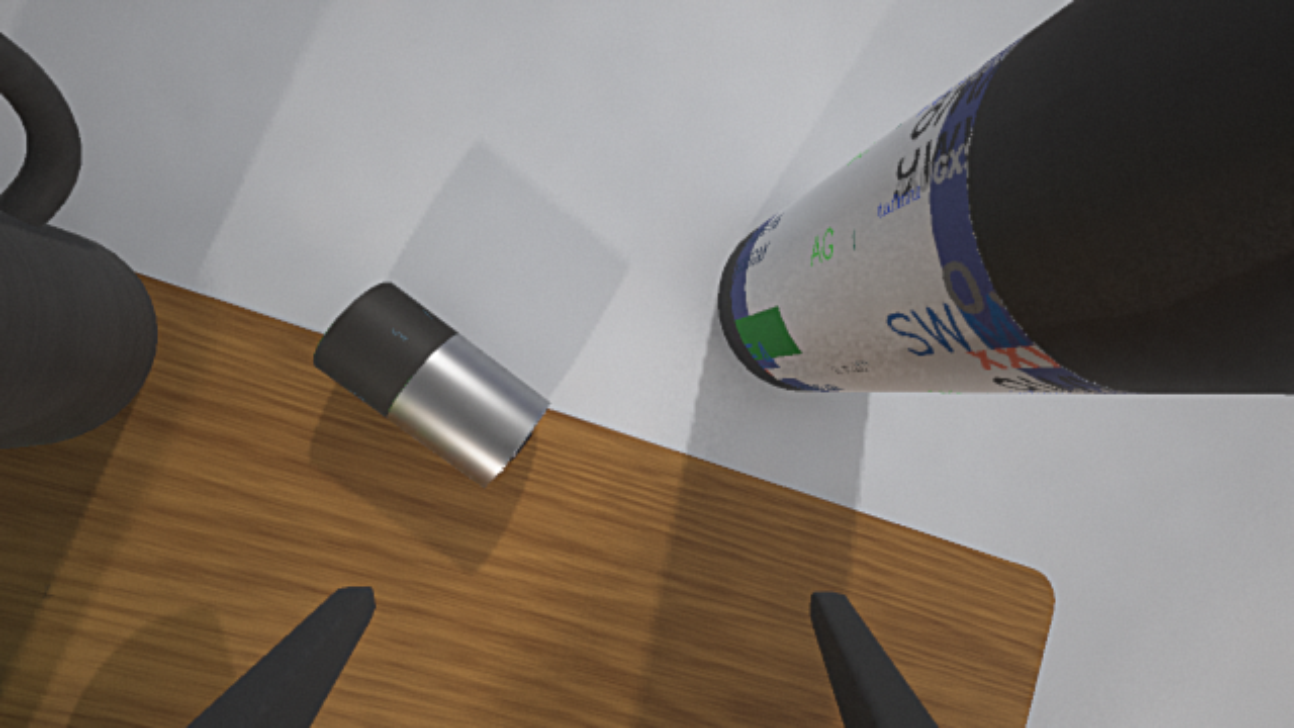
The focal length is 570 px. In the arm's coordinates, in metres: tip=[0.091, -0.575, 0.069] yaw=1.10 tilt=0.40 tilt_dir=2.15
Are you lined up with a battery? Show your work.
Battery: pixel (429, 381)
Going straight down, the gripper lands at: (561, 493)
Offset right in the picture ≈ -0.039 m
Offset up in the picture ≈ 0.037 m
Picture right, in the arm's axes = (cos(yaw), sin(yaw)) = (cos(1.10), sin(1.10)) = (0.454, 0.891)
Picture up, in the arm's axes = (-sin(yaw), cos(yaw)) = (-0.891, 0.454)
Move = offset right * picture right + offset up * picture up = -0.039 * (0.454, 0.891) + 0.037 * (-0.891, 0.454) = (-0.051, -0.018) m
Goal = tip + move = (0.091, -0.575) + (-0.051, -0.018) = (0.040, -0.593) m
Distance to move = sqrt((-0.051)^2 + (-0.018)^2) = 0.054 m
Lined up (within 0.02 m)? 0.054 >= 0.02, so no
